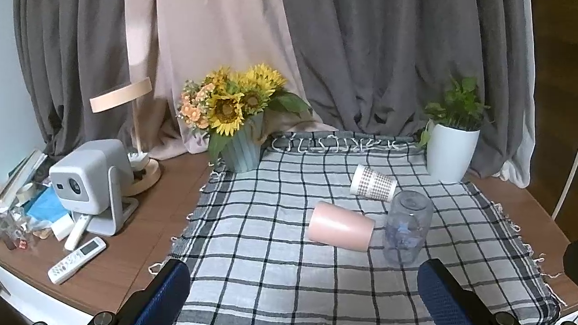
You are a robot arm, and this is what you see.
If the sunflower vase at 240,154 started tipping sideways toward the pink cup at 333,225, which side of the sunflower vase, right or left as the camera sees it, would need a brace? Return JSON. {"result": "right"}
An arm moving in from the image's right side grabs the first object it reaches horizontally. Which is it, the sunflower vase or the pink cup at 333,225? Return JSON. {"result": "the pink cup"}
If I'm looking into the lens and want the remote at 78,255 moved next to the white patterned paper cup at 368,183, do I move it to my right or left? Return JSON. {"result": "left"}
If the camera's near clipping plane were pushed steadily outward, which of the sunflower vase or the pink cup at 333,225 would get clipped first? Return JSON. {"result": "the pink cup"}
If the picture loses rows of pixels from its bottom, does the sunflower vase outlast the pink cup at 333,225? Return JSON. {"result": "yes"}
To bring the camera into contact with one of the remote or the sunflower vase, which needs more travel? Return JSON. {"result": "the sunflower vase"}
